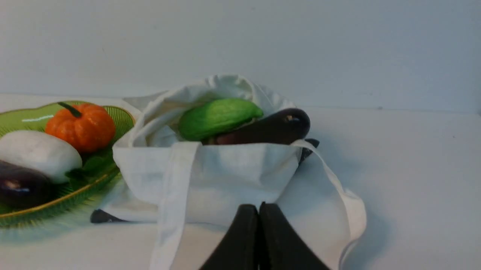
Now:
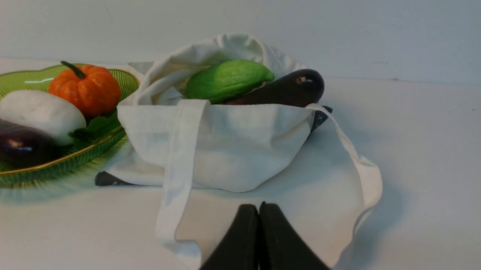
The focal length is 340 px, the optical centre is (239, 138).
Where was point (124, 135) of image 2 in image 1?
[119, 173]
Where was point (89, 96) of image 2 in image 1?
[85, 134]
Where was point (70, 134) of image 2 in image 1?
[66, 174]
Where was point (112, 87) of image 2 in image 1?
[107, 124]
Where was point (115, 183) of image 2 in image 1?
[110, 220]
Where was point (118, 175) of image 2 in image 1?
[113, 213]
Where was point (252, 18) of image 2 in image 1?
[241, 54]
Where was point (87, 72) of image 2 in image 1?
[83, 112]
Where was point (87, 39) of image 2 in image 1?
[82, 75]
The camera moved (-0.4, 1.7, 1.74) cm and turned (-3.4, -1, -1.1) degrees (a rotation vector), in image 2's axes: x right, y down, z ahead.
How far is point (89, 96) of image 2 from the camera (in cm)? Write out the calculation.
Same point in image 1: (85, 134)
Lens distortion: small
Without the rotation = (85, 134) rotated by (3.4, 1, 1.1) degrees = (92, 111)
Shift in y = 111 - 96 = 15 px
Pixels from centre = 111 - 138 = -27 px
Depth = (focal length * move down - pixels from centre * move ahead) / shift = (340 * 1.7 - (-27) * 1.74) / 15 = (578 - (-46.98)) / 15 = 624.98 / 15 = 41.7 cm
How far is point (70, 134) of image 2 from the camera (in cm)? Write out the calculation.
Same point in image 1: (66, 174)
Lens distortion: small
Without the rotation = (66, 174) rotated by (3.4, 1, 1.1) degrees = (74, 150)
Shift in y = 150 - 134 = 16 px
Pixels from centre = 150 - 138 = 12 px
Depth = (focal length * move down - pixels from centre * move ahead) / shift = (340 * 1.7 - 12 * 1.74) / 16 = (578 - 20.88) / 16 = 557.12 / 16 = 34.8 cm
